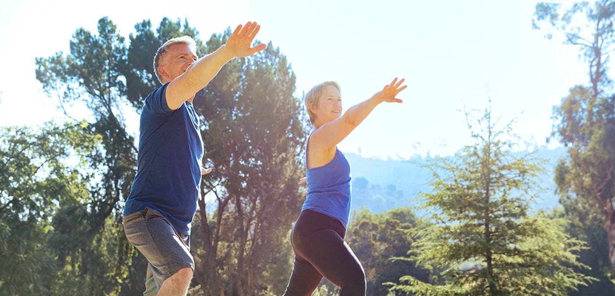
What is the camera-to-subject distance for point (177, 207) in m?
2.17

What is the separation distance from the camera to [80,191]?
14.0 metres

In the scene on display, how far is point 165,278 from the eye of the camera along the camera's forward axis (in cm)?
203

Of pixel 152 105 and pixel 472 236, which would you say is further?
pixel 472 236

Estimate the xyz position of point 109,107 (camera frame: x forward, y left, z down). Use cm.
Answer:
(1758, 704, -143)

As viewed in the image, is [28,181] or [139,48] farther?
[139,48]

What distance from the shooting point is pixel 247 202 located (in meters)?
17.7

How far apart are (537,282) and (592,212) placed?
568 inches

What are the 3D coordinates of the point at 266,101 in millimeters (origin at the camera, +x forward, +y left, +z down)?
(17312, 1436, -1635)

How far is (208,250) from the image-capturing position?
1745 centimetres

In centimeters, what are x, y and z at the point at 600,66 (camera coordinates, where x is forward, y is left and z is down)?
(2227, -1318, -366)

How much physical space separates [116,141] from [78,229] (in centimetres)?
354

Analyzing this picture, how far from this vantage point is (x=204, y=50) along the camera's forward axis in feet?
55.8

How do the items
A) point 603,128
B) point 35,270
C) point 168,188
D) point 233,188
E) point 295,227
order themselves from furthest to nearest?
point 603,128, point 233,188, point 35,270, point 295,227, point 168,188

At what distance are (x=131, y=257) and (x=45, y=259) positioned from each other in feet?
16.4

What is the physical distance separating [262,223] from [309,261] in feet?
49.2

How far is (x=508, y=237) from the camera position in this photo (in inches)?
435

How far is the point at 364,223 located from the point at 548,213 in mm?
15004

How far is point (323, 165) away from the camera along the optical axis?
9.25ft

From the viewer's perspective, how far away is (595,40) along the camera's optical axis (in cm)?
2245

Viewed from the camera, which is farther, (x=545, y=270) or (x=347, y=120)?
(x=545, y=270)

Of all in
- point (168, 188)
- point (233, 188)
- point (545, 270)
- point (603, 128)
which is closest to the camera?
point (168, 188)

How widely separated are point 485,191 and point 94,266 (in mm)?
13296
